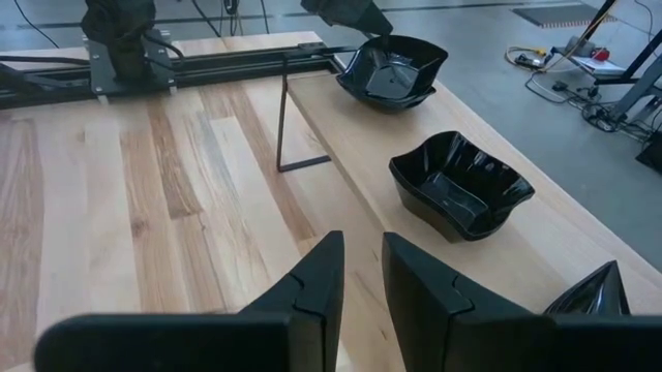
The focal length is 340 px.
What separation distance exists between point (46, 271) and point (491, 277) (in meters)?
0.43

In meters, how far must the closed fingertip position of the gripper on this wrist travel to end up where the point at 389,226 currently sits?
0.17

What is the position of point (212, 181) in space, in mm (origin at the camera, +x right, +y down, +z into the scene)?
(-163, -8, 465)

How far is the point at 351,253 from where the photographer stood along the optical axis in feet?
1.38

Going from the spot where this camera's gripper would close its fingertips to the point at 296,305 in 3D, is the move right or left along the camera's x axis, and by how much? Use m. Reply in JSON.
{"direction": "left", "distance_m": 0.017}

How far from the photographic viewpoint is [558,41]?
3.05 m

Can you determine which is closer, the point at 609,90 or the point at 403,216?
the point at 403,216

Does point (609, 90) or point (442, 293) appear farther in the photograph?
point (609, 90)

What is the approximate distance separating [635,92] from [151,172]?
286.0 centimetres

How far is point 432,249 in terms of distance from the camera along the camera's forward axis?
0.860 feet

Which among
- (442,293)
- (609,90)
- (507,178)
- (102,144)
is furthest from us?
(609,90)

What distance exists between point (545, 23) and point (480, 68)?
132.9 cm

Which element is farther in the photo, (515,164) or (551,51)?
(551,51)

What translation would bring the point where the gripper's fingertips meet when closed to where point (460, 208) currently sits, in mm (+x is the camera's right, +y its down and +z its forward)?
(100, -1, 177)

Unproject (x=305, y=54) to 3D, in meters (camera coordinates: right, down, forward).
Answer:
(-0.053, -0.277, 0.704)

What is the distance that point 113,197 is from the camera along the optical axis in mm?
422

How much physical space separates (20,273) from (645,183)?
8.371 ft

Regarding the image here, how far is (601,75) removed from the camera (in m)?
2.45

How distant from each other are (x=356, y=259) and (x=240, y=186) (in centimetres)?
18.7

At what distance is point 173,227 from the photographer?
0.41 m

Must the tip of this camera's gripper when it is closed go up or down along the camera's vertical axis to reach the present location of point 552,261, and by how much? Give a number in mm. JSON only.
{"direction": "down", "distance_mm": 42}

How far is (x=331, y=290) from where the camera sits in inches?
2.71

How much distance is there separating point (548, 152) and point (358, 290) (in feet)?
6.45

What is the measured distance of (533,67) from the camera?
2.61 metres

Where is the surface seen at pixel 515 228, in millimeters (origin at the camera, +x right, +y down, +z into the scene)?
(158, 36, 288)

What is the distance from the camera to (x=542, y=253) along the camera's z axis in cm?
27.4

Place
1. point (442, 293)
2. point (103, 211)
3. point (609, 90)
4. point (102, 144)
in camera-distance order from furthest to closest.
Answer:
point (609, 90)
point (102, 144)
point (103, 211)
point (442, 293)
